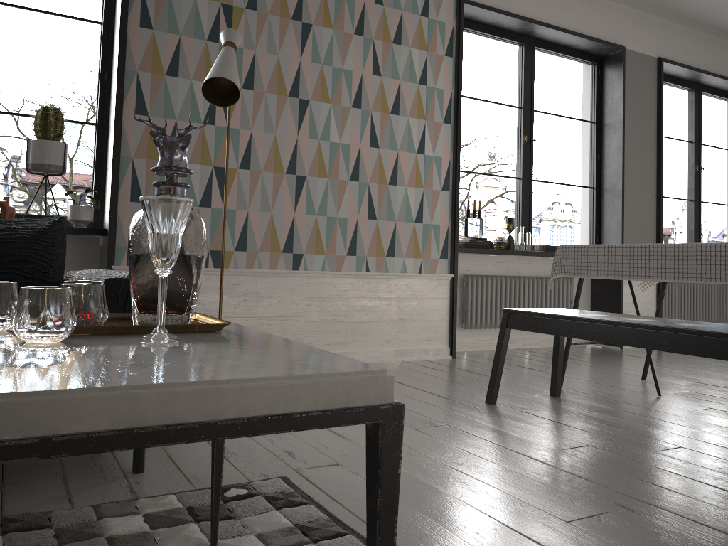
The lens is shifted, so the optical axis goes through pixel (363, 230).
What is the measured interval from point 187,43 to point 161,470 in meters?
2.54

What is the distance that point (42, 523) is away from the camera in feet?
4.79

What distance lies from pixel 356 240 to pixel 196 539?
9.29ft

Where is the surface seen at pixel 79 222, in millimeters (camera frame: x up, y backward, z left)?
(41, -3298, 1489)

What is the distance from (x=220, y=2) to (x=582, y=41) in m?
3.13

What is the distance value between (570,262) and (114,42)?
9.24ft

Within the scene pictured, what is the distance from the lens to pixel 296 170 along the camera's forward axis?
395 centimetres

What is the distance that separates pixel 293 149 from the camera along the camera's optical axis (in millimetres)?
3948

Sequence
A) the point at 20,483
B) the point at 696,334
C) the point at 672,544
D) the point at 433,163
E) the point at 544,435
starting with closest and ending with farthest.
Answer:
the point at 672,544 → the point at 20,483 → the point at 696,334 → the point at 544,435 → the point at 433,163

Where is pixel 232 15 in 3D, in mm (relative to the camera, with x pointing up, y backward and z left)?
(1290, -3779, 788)

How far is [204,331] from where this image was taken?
45.5 inches

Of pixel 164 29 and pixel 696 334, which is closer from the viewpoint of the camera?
pixel 696 334

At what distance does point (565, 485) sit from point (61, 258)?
193cm

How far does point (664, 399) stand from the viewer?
3.25 m

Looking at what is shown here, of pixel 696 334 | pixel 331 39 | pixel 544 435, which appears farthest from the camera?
pixel 331 39

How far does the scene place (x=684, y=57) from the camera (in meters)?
5.96

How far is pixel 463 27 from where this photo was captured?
4.90 metres

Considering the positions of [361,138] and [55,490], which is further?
[361,138]

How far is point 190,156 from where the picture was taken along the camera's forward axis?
3.63 m

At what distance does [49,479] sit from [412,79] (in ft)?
11.1

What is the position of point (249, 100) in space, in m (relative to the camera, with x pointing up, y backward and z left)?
(0.78, -3.81, 0.69)

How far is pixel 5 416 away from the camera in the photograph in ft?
1.93

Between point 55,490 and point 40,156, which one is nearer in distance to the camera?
point 55,490
